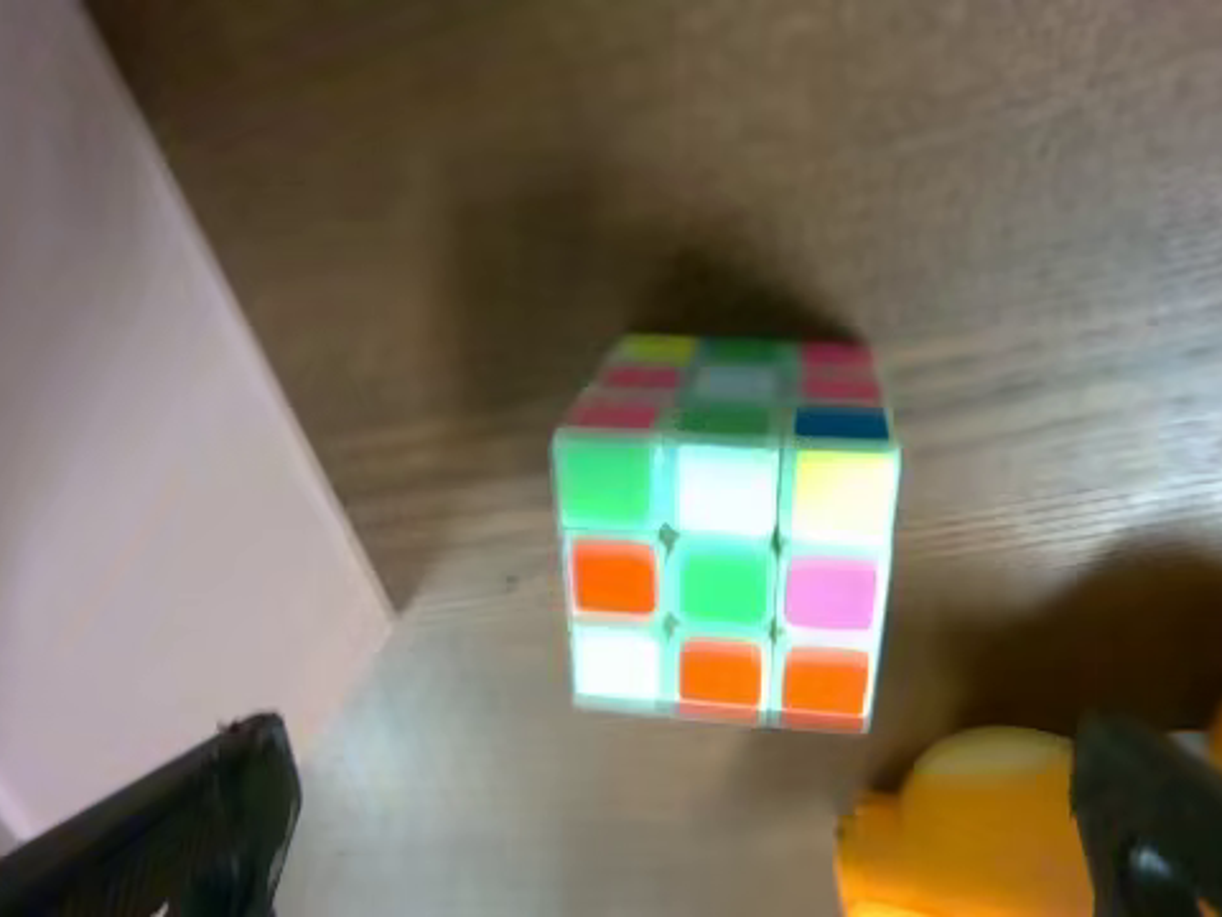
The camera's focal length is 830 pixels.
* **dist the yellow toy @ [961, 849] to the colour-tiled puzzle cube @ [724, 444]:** 0.111 metres
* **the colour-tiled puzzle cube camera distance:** 0.134 metres
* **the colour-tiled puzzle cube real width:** 0.056 metres
